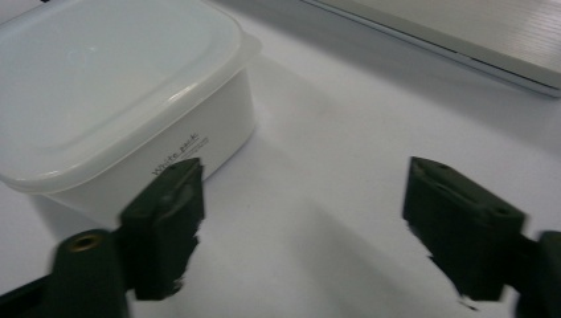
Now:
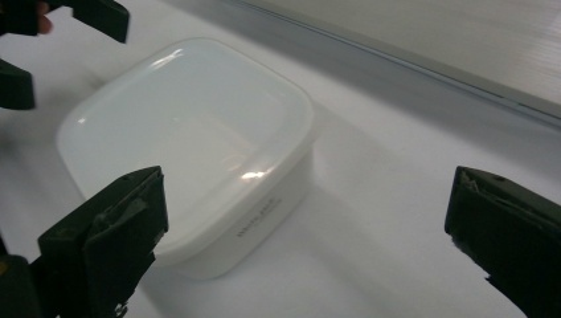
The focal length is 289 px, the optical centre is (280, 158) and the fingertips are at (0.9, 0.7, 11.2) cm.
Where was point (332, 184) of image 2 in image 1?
[276, 137]
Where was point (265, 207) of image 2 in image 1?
[186, 143]
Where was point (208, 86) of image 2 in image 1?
[131, 17]
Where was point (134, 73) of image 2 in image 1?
[50, 6]
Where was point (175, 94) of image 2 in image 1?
[93, 26]
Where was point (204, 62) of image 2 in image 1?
out of view
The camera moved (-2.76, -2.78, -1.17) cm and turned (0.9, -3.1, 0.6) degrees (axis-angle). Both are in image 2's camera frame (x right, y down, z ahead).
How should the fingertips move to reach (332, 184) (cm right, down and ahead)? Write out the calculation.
Match in image 1: (276, 137)
Lens distortion: small
With the camera's turn undone = (276, 137) rotated by (-0.9, 3.1, -0.6) degrees = (291, 142)
Shift in y = 142 - 184 = -42 px
Pixels from centre = 142 - 158 = -16 px
Depth = (focal length × move down - pixels from centre × move ahead) / shift = (289 × (-2.78) - (-16) × (-1.17)) / (-42) = (-803.42 - 18.72) / (-42) = -822.14 / (-42) = 19.6 cm
Right of the camera = (x - centre x) × depth / focal length = (332 - 280) × 19.6 / 289 = 3.5 cm
Down from the camera = (y - centre y) × depth / focal length = (184 - 158) × 19.6 / 289 = 1.8 cm
From the fingertips = (right, down, depth) - fingertips = (3.5, 1.8, 19.6) - (0.9, 0.7, 11.2) = (2.6, 1.1, 8.4) cm
Is that point where the fingertips would close? no
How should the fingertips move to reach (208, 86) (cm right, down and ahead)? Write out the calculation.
Match in image 1: (131, 17)
Lens distortion: small
With the camera's turn undone = (131, 17) rotated by (-0.9, 3.1, -0.6) degrees = (150, 28)
Shift in x = 150 - 208 = -58 px
Pixels from centre = 150 - 280 = -130 px
Depth = (focal length × move right - pixels from centre × move ahead) / shift = (289 × (-2.76) - (-130) × (-1.17)) / (-58) = (-797.64 - 152.1) / (-58) = -949.74 / (-58) = 16.4 cm
Right of the camera = (x - centre x) × depth / focal length = (208 - 280) × 16.4 / 289 = -4.1 cm
Down from the camera = (y - centre y) × depth / focal length = (86 - 158) × 16.4 / 289 = -4.1 cm
From the fingertips = (right, down, depth) - fingertips = (-4.1, -4.1, 16.4) - (0.9, 0.7, 11.2) = (-5.0, -4.8, 5.2) cm
Is that point where the fingertips would close? no
